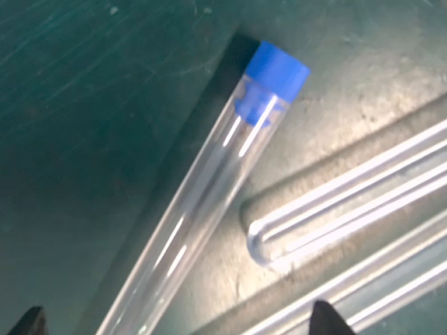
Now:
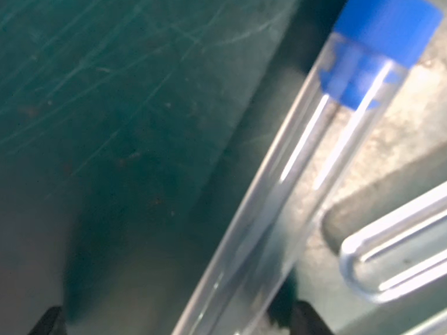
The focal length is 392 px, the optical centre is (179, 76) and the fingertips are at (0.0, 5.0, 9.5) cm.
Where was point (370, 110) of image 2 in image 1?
[265, 128]
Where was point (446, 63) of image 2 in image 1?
[323, 102]
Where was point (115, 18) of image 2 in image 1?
[99, 51]
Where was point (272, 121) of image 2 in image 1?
[203, 133]
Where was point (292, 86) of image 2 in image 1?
[217, 108]
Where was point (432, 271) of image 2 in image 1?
[314, 244]
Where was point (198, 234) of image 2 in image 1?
[146, 213]
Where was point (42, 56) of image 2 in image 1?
[46, 72]
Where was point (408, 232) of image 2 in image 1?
[297, 219]
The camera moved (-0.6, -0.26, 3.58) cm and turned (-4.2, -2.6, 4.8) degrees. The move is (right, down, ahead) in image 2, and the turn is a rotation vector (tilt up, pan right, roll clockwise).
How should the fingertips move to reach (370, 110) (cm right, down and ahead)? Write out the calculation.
Same point in image 1: (265, 128)
Lens distortion: small
Without the rotation = (265, 128) rotated by (4.2, 2.6, -4.8) degrees = (286, 91)
Parallax in x = 286 - 370 = -84 px
Pixels from centre = 286 - 179 = 107 px
Depth = (focal length * move right - pixels from centre * move ahead) / parallax = (392 * (-0.6) - 107 * 3.58) / (-84) = (-235.2 - 383.06) / (-84) = -618.26 / (-84) = 7.4 cm
Right of the camera = (x - centre x) * depth / focal length = (370 - 179) * 7.4 / 392 = 3.6 cm
Down from the camera = (y - centre y) * depth / focal length = (110 - 76) * 7.4 / 392 = 0.6 cm
Offset = (right, down, depth) - fingertips = (3.6, 0.6, 7.4) - (0.0, 5.0, 9.5) = (3.6, -4.4, -2.1) cm
Would the fingertips close on that exact spot? no
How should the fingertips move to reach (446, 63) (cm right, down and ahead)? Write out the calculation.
Same point in image 1: (323, 102)
Lens distortion: small
Without the rotation = (323, 102) rotated by (4.2, 2.6, -4.8) degrees = (344, 60)
Parallax in x = 344 - 446 = -102 px
Pixels from centre = 344 - 179 = 165 px
Depth = (focal length * move right - pixels from centre * move ahead) / parallax = (392 * (-0.6) - 165 * 3.58) / (-102) = (-235.2 - 590.7) / (-102) = -825.9 / (-102) = 8.1 cm
Right of the camera = (x - centre x) * depth / focal length = (446 - 179) * 8.1 / 392 = 5.5 cm
Down from the camera = (y - centre y) * depth / focal length = (63 - 76) * 8.1 / 392 = -0.3 cm
Offset = (right, down, depth) - fingertips = (5.5, -0.3, 8.1) - (0.0, 5.0, 9.5) = (5.5, -5.3, -1.4) cm
Would the fingertips close on that exact spot? no
